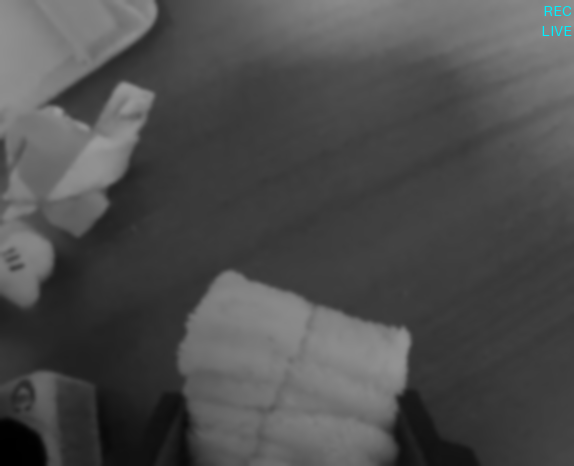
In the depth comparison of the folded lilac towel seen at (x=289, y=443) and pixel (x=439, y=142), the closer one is the folded lilac towel seen at (x=289, y=443).
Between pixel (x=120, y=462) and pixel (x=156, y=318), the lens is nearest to pixel (x=120, y=462).
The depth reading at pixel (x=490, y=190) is 0.144 m.
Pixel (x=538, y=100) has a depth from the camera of 0.154 m.
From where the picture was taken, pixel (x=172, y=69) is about 0.216 m away.
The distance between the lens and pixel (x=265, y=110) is 0.185 m.
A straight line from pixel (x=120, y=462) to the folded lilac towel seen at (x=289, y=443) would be 0.036 m long.
